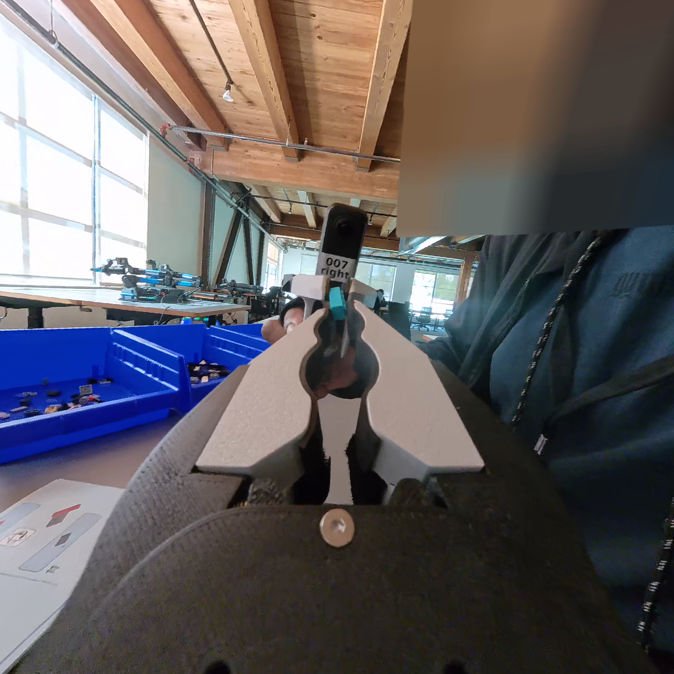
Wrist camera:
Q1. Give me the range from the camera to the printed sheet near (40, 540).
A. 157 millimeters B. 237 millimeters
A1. B

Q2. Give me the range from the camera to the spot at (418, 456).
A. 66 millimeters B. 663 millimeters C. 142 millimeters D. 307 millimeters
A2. A

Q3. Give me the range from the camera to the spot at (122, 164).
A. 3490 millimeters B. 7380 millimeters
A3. A

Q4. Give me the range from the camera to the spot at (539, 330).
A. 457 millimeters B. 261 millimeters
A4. B

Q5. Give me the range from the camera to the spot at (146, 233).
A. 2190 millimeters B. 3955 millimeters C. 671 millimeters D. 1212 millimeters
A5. B

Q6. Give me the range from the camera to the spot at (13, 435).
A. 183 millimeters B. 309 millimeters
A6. B

